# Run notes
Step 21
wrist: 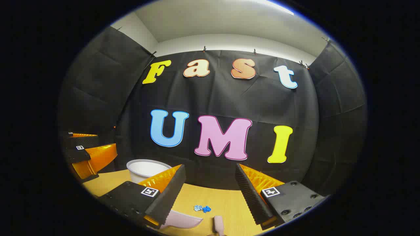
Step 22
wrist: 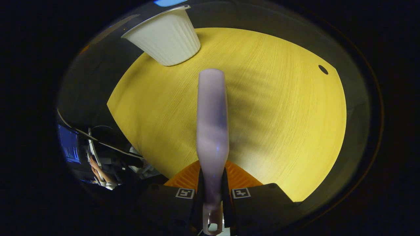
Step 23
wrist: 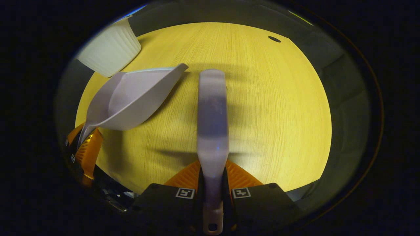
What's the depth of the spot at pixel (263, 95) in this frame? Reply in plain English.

The distance from the camera to the spot at pixel (263, 95) comes out to 15.6 cm.

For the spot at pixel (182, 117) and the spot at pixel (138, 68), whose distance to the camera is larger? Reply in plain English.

Of the spot at pixel (182, 117) and the spot at pixel (138, 68), the camera is farther from the spot at pixel (138, 68).

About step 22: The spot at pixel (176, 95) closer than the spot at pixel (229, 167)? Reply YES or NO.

NO.

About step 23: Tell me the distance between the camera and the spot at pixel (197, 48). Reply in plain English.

By my estimate, the spot at pixel (197, 48) is 18.3 cm from the camera.

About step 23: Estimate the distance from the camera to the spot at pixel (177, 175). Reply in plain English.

Along the camera's viewing axis, the spot at pixel (177, 175) is 9.3 cm out.

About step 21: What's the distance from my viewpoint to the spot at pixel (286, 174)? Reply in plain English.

The spot at pixel (286, 174) has a depth from the camera of 52.2 cm.

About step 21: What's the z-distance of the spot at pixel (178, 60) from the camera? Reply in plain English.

The camera is separated from the spot at pixel (178, 60) by 88.9 cm.

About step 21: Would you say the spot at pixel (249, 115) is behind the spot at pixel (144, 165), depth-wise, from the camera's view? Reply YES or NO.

YES.

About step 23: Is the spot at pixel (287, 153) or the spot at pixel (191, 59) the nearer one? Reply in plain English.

Of the spot at pixel (287, 153) and the spot at pixel (191, 59), nearest the camera position is the spot at pixel (287, 153).

